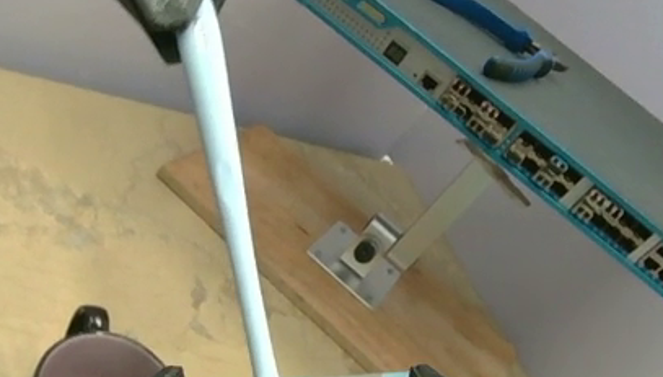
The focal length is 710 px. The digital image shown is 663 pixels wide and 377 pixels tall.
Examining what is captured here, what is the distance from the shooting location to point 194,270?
684 millimetres

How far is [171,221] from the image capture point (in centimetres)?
71.6

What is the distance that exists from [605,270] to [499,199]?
17.4cm

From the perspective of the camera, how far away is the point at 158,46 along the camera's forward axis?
25.2cm

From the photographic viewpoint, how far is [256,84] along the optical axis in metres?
0.932

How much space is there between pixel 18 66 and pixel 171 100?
18.8cm

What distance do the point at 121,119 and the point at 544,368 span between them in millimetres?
587

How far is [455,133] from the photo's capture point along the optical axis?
1.044m

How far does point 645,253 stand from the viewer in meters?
0.551

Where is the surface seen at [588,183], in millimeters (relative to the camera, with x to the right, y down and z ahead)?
(196, -4, 547)

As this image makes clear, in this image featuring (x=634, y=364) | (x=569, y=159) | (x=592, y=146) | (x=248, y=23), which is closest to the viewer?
(x=569, y=159)

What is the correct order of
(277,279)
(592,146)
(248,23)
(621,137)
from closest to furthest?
1. (592,146)
2. (621,137)
3. (277,279)
4. (248,23)

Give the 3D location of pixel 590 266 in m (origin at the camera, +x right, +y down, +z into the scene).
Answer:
(0.310, 0.094, 0.857)

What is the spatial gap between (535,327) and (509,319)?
4.0cm

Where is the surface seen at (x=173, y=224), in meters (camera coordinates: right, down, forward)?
(-0.161, 0.036, 0.713)

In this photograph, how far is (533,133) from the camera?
0.546 meters

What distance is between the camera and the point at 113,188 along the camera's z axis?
70.0 centimetres

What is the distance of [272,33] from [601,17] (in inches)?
16.35

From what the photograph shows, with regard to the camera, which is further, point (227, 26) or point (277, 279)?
point (227, 26)

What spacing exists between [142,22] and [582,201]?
1.328 ft

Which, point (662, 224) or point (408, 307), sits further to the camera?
point (408, 307)

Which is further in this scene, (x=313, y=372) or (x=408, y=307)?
(x=408, y=307)

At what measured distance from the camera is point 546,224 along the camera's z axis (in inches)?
35.82
